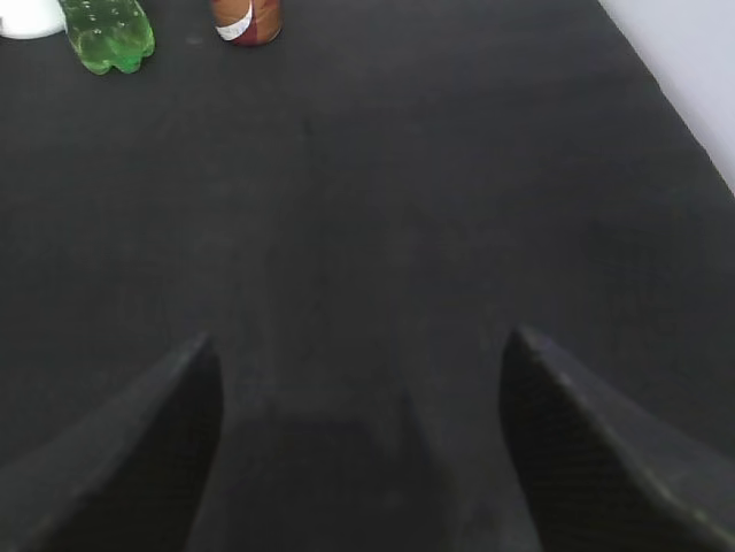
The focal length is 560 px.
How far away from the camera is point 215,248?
319 millimetres

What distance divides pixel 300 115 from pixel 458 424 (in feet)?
0.747

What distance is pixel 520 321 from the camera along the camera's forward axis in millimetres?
290

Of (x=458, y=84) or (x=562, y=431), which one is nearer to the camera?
(x=562, y=431)

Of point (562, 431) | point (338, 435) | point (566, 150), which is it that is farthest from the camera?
point (566, 150)

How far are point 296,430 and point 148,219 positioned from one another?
15.7cm

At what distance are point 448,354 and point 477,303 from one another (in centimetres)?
3.4

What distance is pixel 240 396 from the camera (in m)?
0.270

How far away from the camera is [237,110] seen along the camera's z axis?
1.258 ft

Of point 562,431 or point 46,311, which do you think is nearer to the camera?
point 562,431

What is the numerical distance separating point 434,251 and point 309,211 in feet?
0.256

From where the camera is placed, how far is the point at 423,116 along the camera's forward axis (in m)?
0.378

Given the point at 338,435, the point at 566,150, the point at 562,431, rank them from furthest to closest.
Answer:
the point at 566,150
the point at 338,435
the point at 562,431

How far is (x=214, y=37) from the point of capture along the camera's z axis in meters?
0.431

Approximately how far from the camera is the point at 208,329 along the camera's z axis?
290 millimetres

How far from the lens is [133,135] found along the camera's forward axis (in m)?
0.371

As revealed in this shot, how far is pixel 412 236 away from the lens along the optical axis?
32.2 centimetres

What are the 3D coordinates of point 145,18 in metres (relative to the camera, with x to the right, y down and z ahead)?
(-0.158, -0.166, 0.399)

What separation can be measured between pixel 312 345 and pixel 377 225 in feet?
0.271

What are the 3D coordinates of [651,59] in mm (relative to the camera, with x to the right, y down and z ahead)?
(205, -143, 414)

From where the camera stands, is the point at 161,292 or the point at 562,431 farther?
the point at 161,292

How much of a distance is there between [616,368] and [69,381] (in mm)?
265

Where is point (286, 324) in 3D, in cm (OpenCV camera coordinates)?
(-4.3, 3.6, 29.1)
